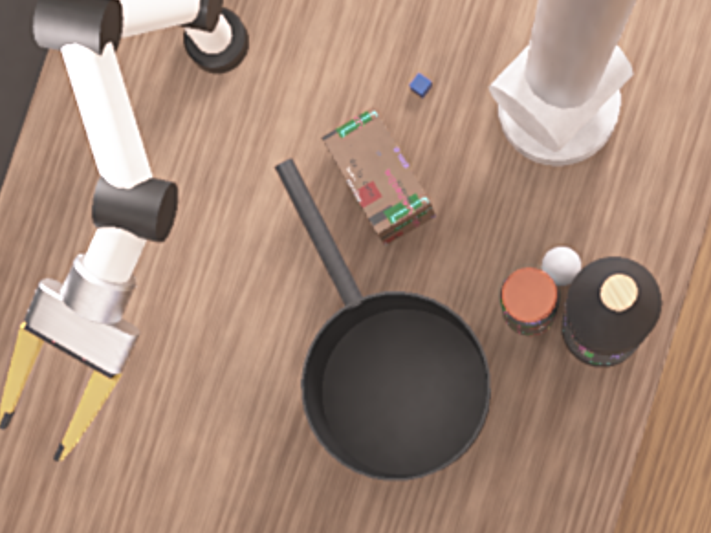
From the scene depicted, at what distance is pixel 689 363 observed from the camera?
83.25 inches

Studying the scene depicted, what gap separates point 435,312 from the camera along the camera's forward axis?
1527 millimetres

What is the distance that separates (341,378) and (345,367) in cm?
1.3

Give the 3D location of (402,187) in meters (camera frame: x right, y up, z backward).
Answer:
(0.051, 0.086, -1.497)

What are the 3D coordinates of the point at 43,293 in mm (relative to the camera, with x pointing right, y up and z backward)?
(-290, -25, -1258)

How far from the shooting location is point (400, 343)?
1.550 m

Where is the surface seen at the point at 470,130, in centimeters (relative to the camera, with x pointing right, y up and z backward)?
(13.1, 15.6, -158.1)

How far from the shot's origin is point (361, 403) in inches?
60.83

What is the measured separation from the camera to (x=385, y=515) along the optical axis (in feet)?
5.009

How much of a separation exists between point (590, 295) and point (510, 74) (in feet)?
0.948

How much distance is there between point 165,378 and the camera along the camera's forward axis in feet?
5.191

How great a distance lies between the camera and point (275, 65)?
1622 millimetres

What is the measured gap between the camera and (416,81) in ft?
5.177

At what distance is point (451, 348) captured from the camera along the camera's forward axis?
154.2 centimetres
